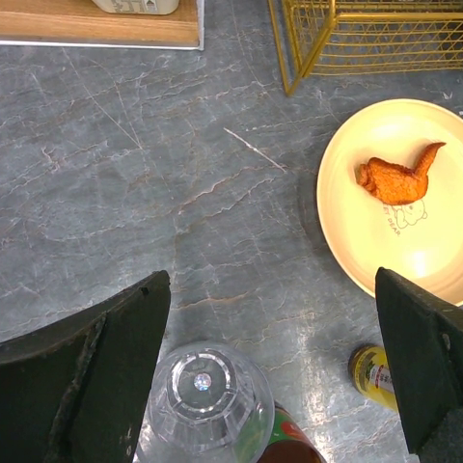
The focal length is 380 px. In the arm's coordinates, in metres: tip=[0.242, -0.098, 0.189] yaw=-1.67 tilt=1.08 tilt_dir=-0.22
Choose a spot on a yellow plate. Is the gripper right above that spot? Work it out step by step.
Yellow plate: pixel (446, 241)
Going straight down, the gripper lands at: (228, 295)
Offset right in the image ~ 0.211 m
Offset up in the image ~ 0.051 m
Image right, in the arm's axes = (cos(yaw), sin(yaw)) = (cos(-1.67), sin(-1.67)) = (-0.099, -0.995)
Image up, in the arm's axes = (-sin(yaw), cos(yaw)) = (0.995, -0.099)
Move = offset right * image right + offset up * image up = 0.211 * (-0.099, -0.995) + 0.051 * (0.995, -0.099) = (0.030, -0.215) m
New position = tip + move = (0.242, -0.098) + (0.030, -0.215) = (0.272, -0.313) m
Length of the move = sqrt(0.030**2 + (-0.215)**2) = 0.217 m
Lined up (within 0.02 m)? 0.217 >= 0.02, so no
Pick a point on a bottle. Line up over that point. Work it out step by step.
Bottle: pixel (368, 367)
Going straight down, the gripper lands at: (228, 295)
Offset right in the image ~ 0.108 m
Offset up in the image ~ -0.058 m
Image right, in the arm's axes = (cos(yaw), sin(yaw)) = (cos(-1.67), sin(-1.67)) = (-0.099, -0.995)
Image up, in the arm's axes = (-sin(yaw), cos(yaw)) = (0.995, -0.099)
Move = offset right * image right + offset up * image up = 0.108 * (-0.099, -0.995) + (-0.058) * (0.995, -0.099) = (-0.068, -0.102) m
New position = tip + move = (0.242, -0.098) + (-0.068, -0.102) = (0.174, -0.200) m
Length of the move = sqrt((-0.068)**2 + (-0.102)**2) = 0.123 m
Lined up before moving (within 0.02 m)? 0.123 >= 0.02, so no
